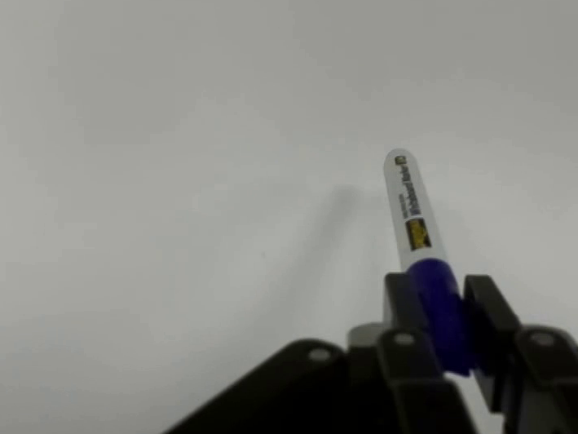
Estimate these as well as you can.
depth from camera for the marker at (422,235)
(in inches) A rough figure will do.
From the viewpoint of this photo, the marker at (422,235) is 7 in away.
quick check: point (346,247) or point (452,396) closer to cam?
Between point (452,396) and point (346,247), the nearer to the camera turns out to be point (452,396).
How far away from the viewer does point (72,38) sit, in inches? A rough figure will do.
The scene depth at point (72,38) is 12 in.
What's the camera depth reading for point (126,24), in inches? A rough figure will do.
Point (126,24) has a depth from the camera of 12 in.
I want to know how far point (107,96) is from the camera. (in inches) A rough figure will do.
Measured from the camera, point (107,96) is 12 in away.
